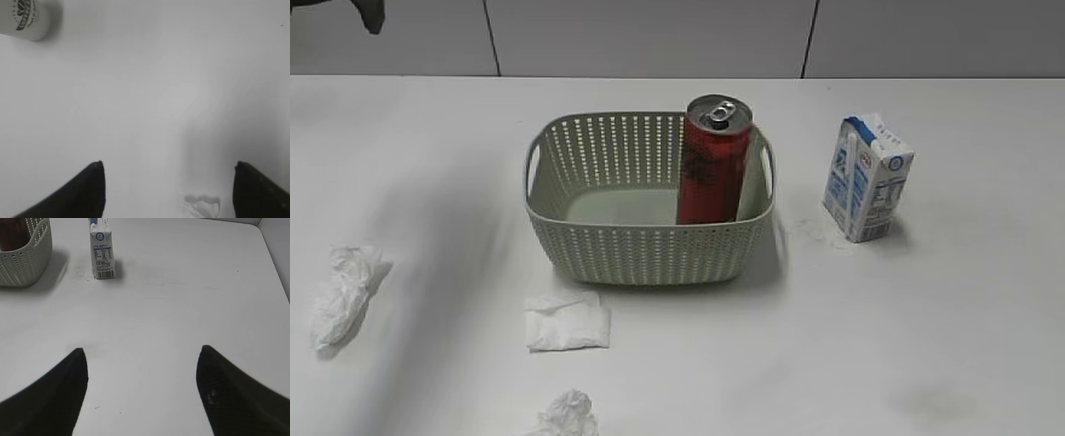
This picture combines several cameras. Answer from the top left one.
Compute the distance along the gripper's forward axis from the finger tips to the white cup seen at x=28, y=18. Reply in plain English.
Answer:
Ignoring sideways offset, the white cup seen at x=28, y=18 is ahead of the fingertips along the approach axis by 261 millimetres.
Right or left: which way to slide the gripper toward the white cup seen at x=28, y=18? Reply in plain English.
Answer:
To reach the white cup seen at x=28, y=18, the hand has to go left.
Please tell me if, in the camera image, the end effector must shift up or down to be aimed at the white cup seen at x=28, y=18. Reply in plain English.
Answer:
To point straight at the white cup seen at x=28, y=18, the robot's hand shifts in its camera picture up.
